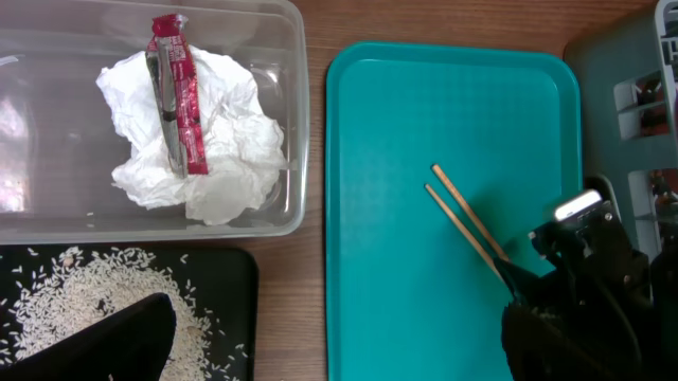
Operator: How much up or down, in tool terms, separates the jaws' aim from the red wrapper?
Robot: up: 2.8 in
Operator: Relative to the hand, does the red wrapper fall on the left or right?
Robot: left
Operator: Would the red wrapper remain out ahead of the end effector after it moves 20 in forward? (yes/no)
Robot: no
